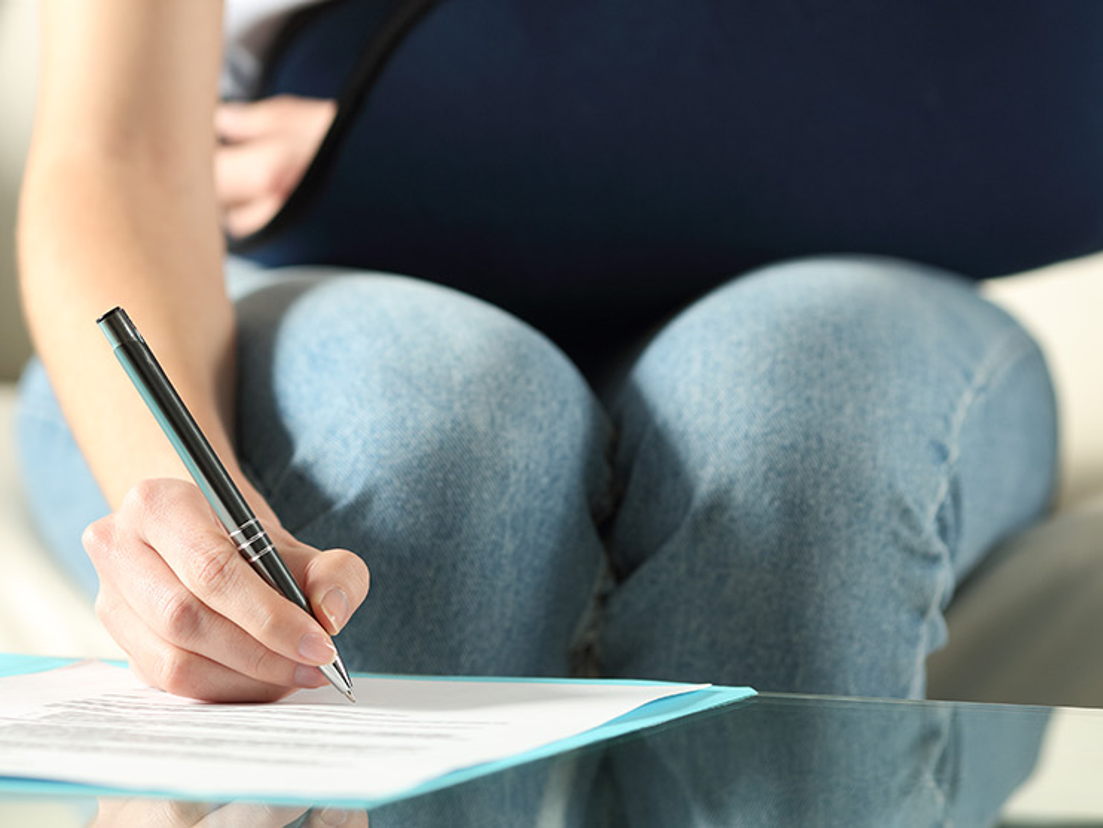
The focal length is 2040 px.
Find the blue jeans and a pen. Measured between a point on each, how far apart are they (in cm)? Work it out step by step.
Blue jeans: pixel (635, 471), depth ~ 77.9 cm
Pen: pixel (208, 471), depth ~ 62.9 cm
Difference in the image plane ~ 14.3 cm
Depth difference = 77.9 - 62.9 = 15.0 cm
Straight-line distance = sqrt(difference in the image plane**2 + depth difference**2) = sqrt(14.3**2 + 15.0**2) = 20.7 cm
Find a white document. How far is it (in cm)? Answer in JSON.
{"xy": [204, 739], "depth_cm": 55.5}
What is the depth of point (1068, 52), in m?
0.91
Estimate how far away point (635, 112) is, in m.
0.92
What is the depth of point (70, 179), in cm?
81.2
